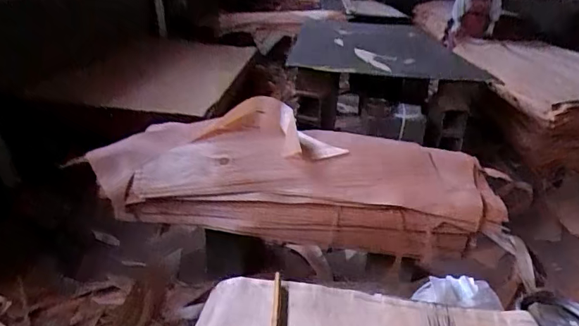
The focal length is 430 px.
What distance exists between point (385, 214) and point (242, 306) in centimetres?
86.1

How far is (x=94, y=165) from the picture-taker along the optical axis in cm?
170.5

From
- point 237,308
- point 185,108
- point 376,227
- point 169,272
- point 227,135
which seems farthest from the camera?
point 185,108

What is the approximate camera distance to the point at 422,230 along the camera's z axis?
5.234ft

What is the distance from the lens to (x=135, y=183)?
1.686m

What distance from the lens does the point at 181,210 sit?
1662 millimetres

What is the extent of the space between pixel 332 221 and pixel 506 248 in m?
1.243

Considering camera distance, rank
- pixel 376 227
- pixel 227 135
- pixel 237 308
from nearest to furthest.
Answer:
pixel 237 308
pixel 376 227
pixel 227 135

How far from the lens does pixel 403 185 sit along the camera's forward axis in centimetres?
163.4

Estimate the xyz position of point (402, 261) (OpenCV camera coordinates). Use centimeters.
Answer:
(49.1, 42.7, 188.1)

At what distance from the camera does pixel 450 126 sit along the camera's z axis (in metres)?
2.693

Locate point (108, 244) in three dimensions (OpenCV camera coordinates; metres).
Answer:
(-0.946, 0.424, 2.259)

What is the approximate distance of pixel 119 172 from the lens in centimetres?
170.4

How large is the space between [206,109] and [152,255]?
938mm

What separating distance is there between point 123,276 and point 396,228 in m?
1.274

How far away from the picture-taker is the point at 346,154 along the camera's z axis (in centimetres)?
173.5

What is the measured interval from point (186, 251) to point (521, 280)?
177.6 cm

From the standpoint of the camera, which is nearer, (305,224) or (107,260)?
(305,224)

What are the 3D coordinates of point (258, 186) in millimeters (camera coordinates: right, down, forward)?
(-119, 91, 1679)

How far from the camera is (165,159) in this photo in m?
1.788

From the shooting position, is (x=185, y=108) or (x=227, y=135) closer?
(x=227, y=135)

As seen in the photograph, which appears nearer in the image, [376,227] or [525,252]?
[376,227]

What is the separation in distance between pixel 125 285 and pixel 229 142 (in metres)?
0.824
